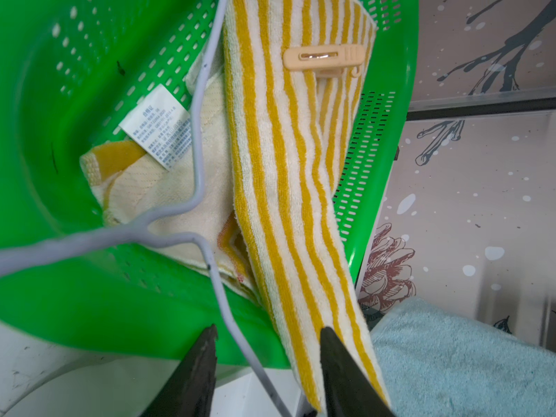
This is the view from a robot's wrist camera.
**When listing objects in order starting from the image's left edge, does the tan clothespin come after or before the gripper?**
after

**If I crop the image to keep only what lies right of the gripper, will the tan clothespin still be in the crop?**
yes

